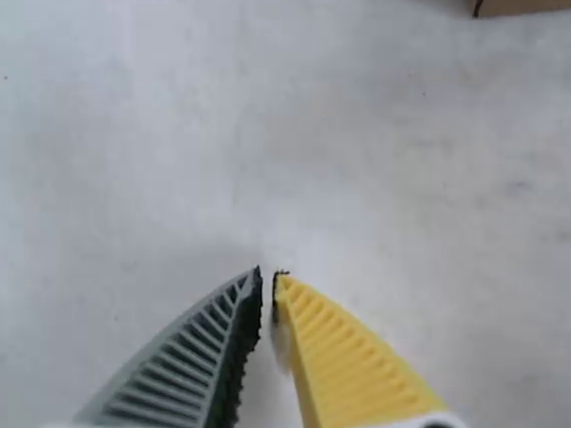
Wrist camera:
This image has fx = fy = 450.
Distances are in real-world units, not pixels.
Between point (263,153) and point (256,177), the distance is 0.009m.
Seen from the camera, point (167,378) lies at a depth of 0.087m.
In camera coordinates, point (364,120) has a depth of 0.147m.
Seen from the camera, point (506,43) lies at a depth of 0.144m.
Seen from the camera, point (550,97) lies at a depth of 0.137m.
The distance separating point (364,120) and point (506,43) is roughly 0.051m.
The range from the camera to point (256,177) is 0.150m.
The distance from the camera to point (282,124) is 0.152m.
